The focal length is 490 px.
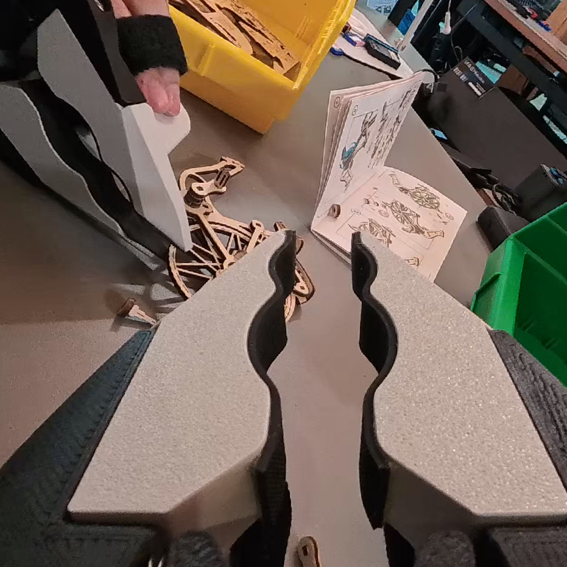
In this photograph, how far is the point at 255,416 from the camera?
3.08 inches

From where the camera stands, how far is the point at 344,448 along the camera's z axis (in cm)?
22.1

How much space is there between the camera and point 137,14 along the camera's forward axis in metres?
0.209

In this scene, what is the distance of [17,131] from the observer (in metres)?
0.222

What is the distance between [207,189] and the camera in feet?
0.842
